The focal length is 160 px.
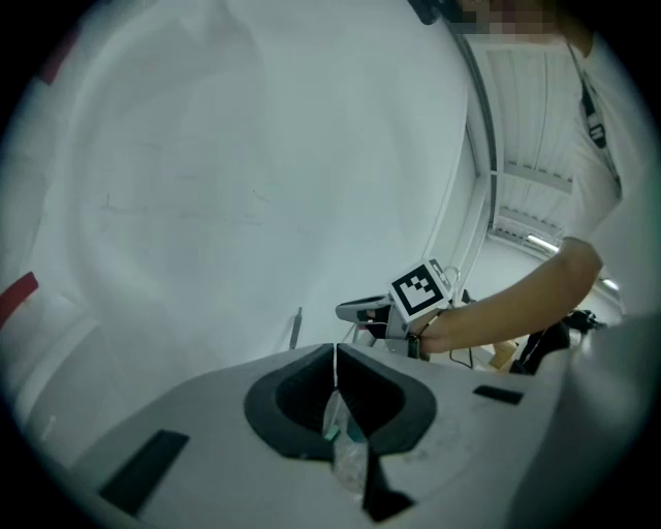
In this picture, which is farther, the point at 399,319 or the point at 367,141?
the point at 367,141

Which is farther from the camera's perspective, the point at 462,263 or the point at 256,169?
the point at 462,263

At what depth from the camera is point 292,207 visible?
31.8 cm

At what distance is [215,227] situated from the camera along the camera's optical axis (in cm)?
24.6

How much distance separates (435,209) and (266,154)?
81.5 cm

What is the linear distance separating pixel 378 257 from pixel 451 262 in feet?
6.178

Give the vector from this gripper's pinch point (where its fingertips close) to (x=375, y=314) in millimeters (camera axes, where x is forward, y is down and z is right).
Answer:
(125, 27, 58)

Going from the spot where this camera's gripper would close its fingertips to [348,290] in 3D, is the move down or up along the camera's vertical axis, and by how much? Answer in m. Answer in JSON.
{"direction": "down", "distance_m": 0.044}

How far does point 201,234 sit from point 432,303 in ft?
1.267

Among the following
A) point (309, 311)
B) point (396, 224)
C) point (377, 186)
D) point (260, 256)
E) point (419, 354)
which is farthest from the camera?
point (396, 224)

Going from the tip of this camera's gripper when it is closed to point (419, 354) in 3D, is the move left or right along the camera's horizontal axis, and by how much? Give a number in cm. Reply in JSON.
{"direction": "right", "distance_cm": 12.7}

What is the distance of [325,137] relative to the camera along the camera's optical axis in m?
0.286

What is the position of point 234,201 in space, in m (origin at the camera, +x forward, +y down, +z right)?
(0.249, -0.114, -0.181)

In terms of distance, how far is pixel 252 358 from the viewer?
1.392 ft

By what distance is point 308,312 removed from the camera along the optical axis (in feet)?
1.574

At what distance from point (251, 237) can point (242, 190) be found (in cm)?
9.3

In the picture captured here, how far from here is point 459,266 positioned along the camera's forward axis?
175.9 cm

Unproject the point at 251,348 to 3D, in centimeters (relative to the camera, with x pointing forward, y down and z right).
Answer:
(40.7, 25.8, -24.7)

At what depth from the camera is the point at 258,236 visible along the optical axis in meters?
0.302

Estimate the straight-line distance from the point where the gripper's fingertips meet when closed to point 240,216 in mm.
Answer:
280

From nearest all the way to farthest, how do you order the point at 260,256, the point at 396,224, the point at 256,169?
the point at 256,169 → the point at 260,256 → the point at 396,224

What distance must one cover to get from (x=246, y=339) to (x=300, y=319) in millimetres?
170

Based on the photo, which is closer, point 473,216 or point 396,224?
point 396,224

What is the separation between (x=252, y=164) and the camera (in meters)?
0.237

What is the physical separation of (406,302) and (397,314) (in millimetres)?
24

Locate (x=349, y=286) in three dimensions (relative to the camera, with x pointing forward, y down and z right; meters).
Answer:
(0.544, 0.081, 0.058)

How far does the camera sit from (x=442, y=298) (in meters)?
0.171
